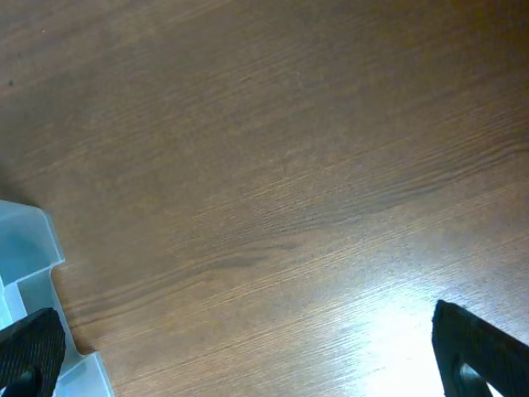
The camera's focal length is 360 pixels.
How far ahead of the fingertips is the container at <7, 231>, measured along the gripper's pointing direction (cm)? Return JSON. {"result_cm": 18.5}
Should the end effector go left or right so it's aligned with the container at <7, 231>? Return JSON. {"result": "left"}
